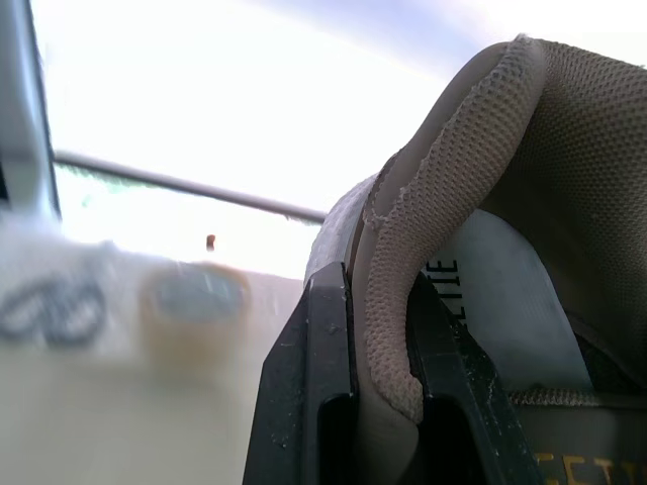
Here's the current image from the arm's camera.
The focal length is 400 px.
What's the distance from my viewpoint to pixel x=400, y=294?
6.7 cm.
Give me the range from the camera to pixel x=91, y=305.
31.1 cm.
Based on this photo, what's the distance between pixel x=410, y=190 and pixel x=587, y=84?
3.7 cm.
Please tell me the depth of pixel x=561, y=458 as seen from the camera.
8.2 cm.
